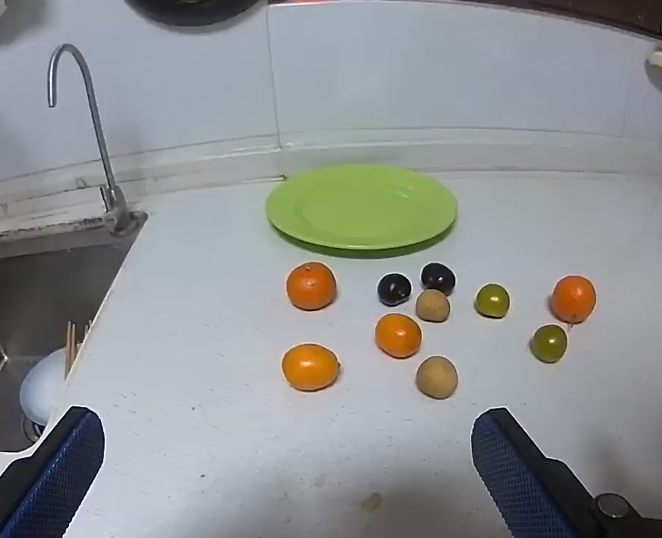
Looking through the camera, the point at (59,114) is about 53.2 cm away.
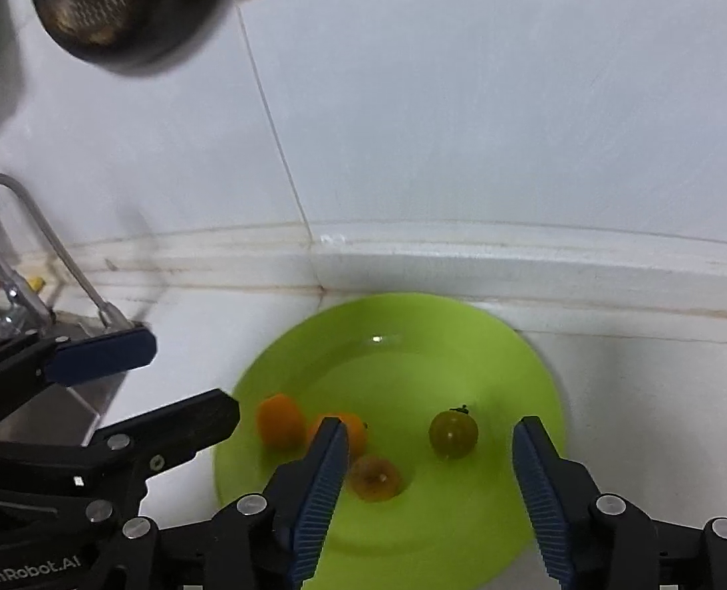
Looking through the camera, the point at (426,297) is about 29.2 cm away.
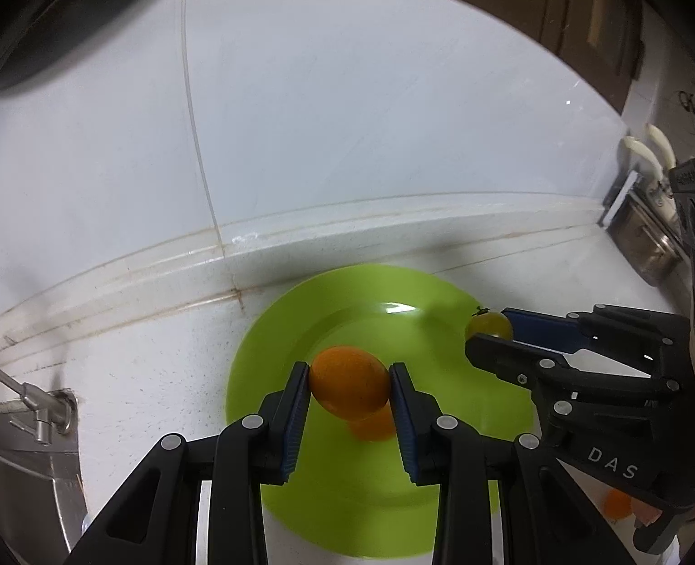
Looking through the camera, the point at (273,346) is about 18.3 cm away.
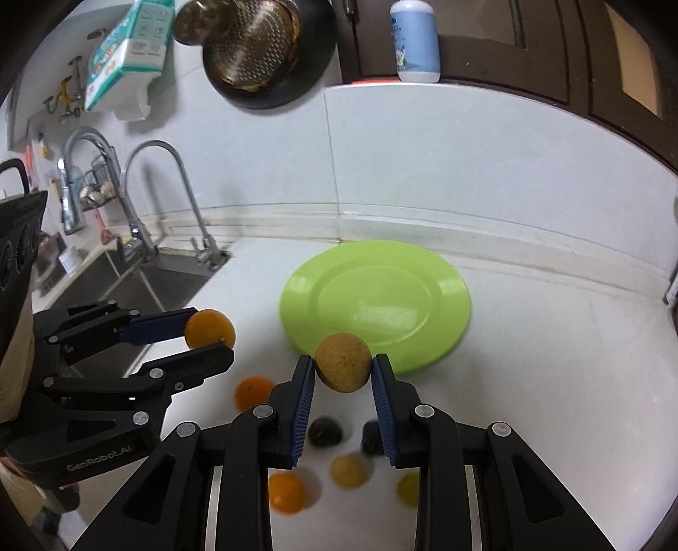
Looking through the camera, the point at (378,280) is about 33.0 cm away.
